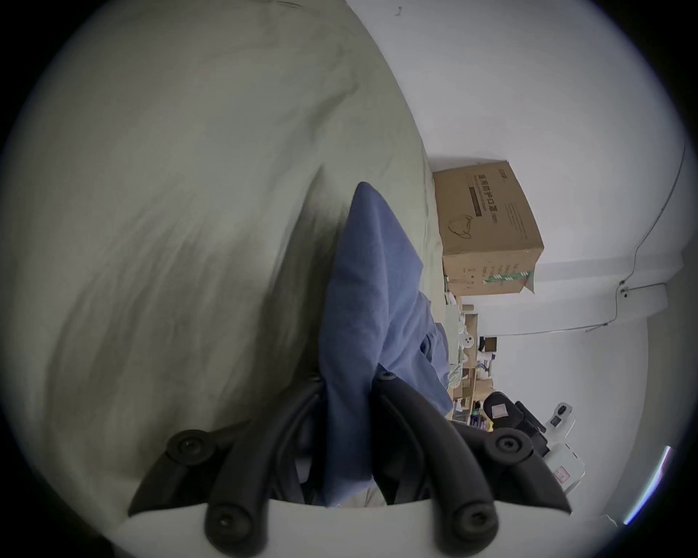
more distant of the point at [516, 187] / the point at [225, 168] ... the point at [516, 187]
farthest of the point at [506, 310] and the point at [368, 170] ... the point at [506, 310]
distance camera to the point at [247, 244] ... 7.9 cm
